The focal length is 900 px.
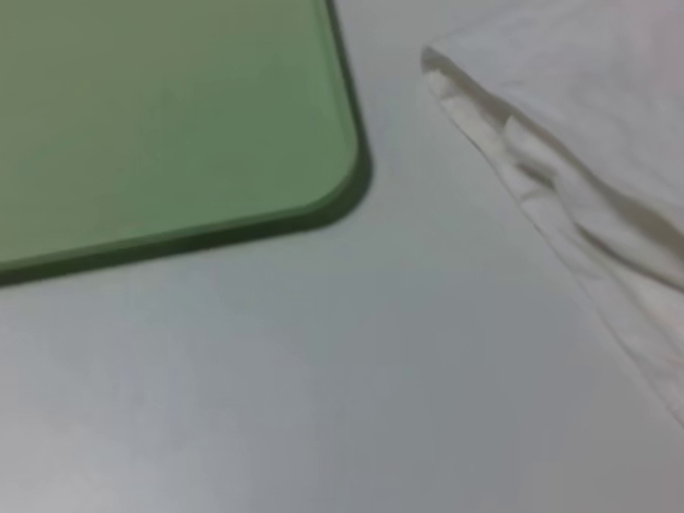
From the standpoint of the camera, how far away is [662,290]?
0.356 meters

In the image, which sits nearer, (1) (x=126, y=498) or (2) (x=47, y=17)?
(1) (x=126, y=498)

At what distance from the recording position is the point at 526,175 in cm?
39.5

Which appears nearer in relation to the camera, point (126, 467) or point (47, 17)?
point (126, 467)

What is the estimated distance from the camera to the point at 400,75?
43.0 cm

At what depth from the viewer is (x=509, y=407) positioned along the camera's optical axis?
0.349 m

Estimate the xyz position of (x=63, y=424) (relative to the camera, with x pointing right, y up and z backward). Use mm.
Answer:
(-109, -66, -354)

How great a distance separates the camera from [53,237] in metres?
0.392

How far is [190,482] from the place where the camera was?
0.341 meters

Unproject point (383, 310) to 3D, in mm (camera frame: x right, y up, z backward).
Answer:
(17, -22, -371)

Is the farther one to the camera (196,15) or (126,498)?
(196,15)

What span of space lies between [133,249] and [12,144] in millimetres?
84

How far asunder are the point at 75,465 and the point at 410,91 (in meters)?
0.221

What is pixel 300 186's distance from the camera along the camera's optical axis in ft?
1.305

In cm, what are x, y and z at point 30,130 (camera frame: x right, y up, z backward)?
(-14.4, 5.8, -41.8)

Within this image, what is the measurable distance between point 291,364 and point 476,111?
147 millimetres

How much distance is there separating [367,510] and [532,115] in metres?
0.183

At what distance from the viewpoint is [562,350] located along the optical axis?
1.176ft

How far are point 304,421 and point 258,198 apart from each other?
0.337 feet

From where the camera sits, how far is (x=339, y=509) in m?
0.334

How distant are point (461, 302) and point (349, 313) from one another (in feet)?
0.150
